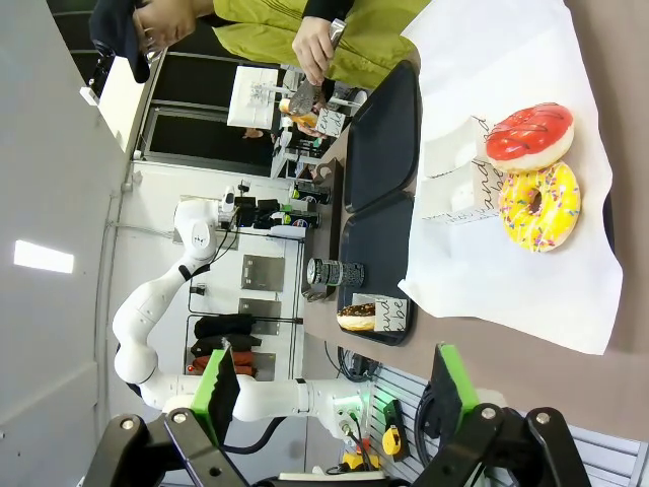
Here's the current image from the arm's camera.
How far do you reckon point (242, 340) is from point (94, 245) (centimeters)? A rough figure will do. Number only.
173
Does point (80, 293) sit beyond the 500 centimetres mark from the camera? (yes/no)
no
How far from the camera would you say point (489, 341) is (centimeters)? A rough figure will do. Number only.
39
